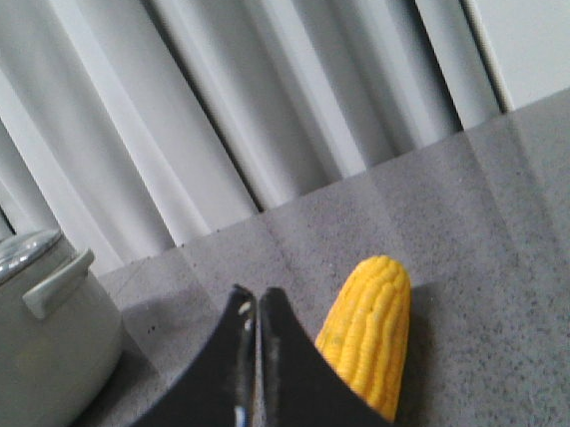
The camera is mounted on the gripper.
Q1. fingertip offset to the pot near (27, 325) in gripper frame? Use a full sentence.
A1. Relative to the jaws and in their own frame, the pot is 0.171m to the left, 0.159m down and 0.220m forward.

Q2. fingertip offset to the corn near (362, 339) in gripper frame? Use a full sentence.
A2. Relative to the jaws and in their own frame, the corn near (362, 339) is 0.059m to the right, 0.097m down and 0.119m forward.

